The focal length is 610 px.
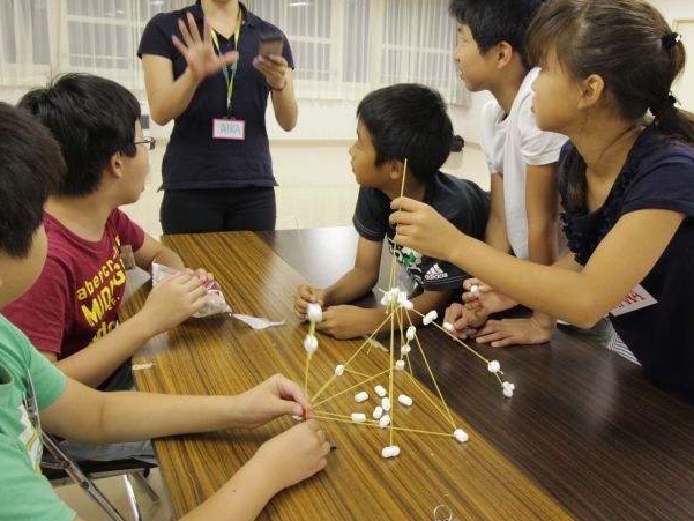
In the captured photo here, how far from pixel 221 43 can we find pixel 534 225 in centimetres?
154

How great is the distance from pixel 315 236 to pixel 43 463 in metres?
1.29

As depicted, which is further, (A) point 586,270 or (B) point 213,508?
(A) point 586,270

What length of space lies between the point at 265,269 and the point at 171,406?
87cm

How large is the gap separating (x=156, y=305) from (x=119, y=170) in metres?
0.40

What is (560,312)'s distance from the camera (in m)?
1.16

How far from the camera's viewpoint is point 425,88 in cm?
171

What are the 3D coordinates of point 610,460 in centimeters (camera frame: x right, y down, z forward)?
(45, 34, 101)

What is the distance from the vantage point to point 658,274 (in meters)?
1.24

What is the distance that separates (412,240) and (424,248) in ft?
0.10

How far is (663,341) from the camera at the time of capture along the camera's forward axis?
127cm

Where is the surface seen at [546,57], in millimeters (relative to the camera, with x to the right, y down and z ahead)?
(437, -445, 1293)

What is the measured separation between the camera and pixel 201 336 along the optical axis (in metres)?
1.48

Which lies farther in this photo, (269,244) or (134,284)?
(269,244)

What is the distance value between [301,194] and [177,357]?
6.12 metres

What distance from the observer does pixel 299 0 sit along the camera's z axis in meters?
11.2

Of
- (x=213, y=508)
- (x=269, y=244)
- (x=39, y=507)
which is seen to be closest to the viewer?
(x=39, y=507)

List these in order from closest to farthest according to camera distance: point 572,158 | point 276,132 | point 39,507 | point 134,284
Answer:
point 39,507 → point 572,158 → point 134,284 → point 276,132

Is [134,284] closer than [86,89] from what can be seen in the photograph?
No

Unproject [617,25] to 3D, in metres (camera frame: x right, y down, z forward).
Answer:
(0.54, -0.47, 1.17)

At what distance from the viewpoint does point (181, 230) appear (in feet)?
8.30

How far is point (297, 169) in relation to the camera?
9.18 m

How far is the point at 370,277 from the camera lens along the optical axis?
1833 mm
